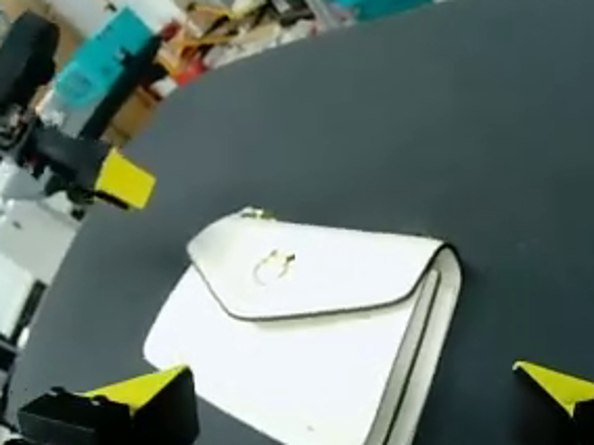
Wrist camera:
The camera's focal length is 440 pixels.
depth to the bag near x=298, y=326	25.0 centimeters
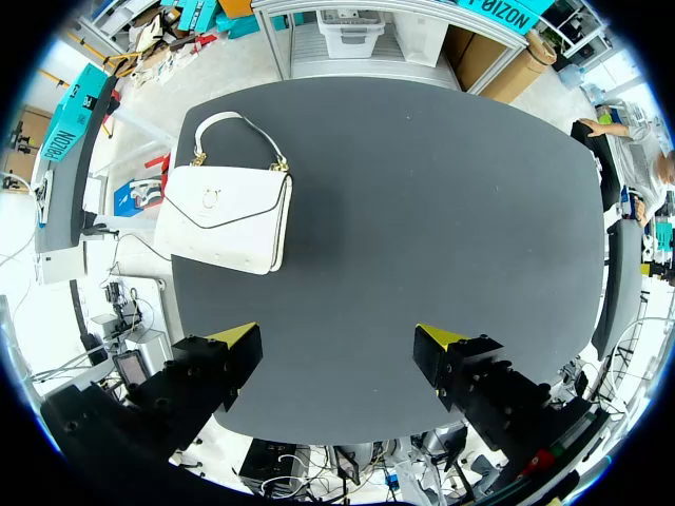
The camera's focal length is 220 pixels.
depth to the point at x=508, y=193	30.9 centimeters
